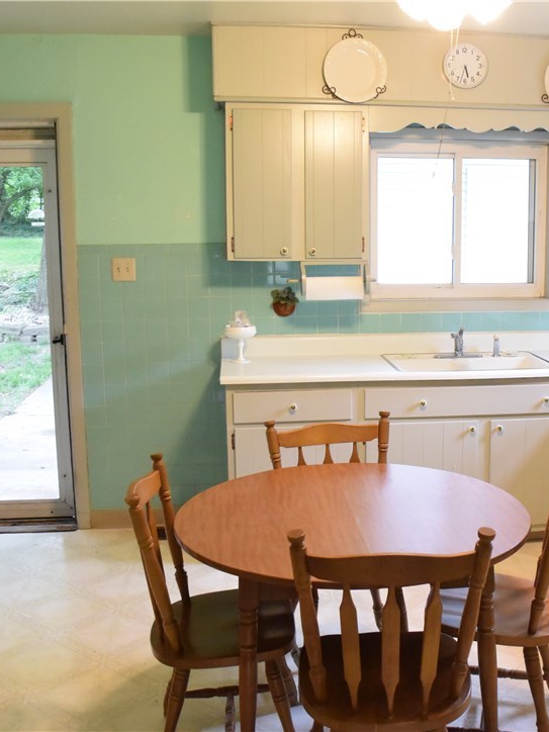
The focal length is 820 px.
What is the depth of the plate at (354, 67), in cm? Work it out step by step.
Endpoints: (354, 30), (354, 104)
True size ≈ 35.0 cm
Size in pixels = 104 − 30 = 74 px
Distance from the camera = focal length × true size / size in pixels = 820 × 35.0 / 74 = 387.8 cm
